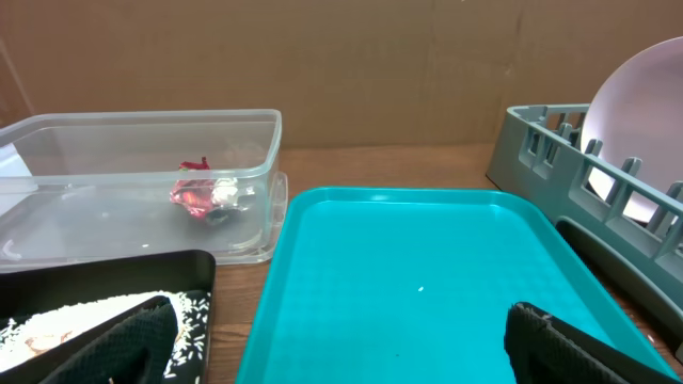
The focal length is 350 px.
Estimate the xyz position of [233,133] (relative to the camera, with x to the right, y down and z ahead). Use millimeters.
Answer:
(-137, -74, 435)

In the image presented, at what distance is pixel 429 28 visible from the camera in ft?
1.757

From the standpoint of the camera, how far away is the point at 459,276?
1.107ft

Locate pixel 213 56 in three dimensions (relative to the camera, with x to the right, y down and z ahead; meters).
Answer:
(-0.200, -0.213, 0.535)

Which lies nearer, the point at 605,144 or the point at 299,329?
the point at 299,329

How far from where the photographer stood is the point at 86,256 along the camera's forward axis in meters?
0.347

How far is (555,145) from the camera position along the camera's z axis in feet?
1.288

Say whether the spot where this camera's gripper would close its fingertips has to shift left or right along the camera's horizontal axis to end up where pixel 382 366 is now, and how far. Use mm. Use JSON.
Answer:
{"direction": "right", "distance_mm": 31}

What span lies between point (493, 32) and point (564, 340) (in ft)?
1.925

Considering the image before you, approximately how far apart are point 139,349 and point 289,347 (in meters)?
0.208

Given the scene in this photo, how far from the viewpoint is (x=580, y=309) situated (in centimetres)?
30.3

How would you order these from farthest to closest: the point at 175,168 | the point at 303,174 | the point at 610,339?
the point at 303,174, the point at 175,168, the point at 610,339

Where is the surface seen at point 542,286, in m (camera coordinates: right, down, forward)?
(0.190, 0.089, 0.327)

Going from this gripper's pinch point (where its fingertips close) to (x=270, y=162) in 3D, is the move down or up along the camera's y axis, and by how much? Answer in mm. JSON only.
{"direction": "up", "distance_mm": 62}

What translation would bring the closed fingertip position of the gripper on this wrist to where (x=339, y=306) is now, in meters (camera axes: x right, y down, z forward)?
(-0.001, 0.066, 0.209)

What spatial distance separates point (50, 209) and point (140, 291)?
0.107m

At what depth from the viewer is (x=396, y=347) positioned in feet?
0.885

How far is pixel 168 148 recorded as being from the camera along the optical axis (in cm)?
44.6

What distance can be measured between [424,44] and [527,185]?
0.894 ft

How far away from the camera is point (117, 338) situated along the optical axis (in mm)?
72

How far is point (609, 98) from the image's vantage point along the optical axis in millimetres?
395

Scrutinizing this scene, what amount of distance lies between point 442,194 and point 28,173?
1.668 feet

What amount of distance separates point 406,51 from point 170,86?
382 millimetres

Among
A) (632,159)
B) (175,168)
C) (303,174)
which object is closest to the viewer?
(632,159)

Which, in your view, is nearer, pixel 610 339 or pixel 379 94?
pixel 610 339

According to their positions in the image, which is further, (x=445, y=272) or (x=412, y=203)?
(x=412, y=203)

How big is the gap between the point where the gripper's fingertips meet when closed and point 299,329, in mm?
206
